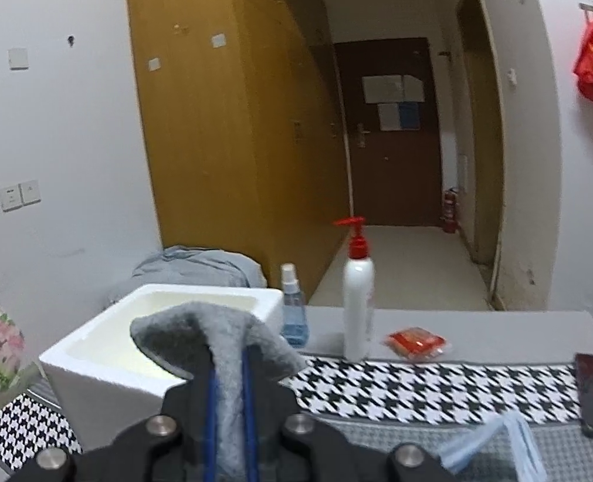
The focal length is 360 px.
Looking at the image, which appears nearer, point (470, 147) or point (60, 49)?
point (60, 49)

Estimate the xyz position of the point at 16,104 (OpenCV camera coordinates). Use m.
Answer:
(-0.978, -0.527, 0.939)

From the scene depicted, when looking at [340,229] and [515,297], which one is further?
[340,229]

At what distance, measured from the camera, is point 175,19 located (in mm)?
1415

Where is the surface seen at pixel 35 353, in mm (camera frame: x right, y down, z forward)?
(-956, 419, 1031)

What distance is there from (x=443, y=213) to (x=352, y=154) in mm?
1189

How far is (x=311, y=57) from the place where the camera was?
2.633m

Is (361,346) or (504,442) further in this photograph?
(361,346)

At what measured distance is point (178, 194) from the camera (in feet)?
5.586

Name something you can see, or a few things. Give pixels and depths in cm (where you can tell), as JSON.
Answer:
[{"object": "grey fuzzy sock", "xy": [221, 391]}, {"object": "pump bottle", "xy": [357, 297], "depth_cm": 46.5}]

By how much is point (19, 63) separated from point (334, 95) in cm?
297.4

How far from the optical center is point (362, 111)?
3738 millimetres

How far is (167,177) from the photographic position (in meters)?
1.690

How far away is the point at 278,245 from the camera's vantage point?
71.75 inches

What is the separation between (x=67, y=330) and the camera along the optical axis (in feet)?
3.921

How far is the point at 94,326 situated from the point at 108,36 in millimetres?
1649

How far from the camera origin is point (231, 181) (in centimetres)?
160.1

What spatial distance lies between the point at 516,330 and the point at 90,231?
1.497 m
